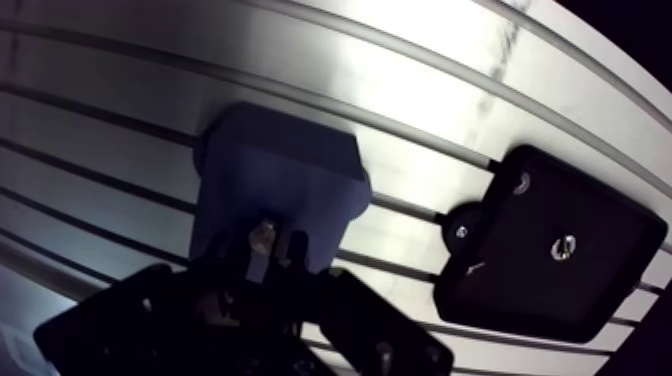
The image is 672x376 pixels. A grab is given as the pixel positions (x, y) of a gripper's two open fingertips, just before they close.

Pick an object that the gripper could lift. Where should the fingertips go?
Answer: [[542, 263], [581, 224]]

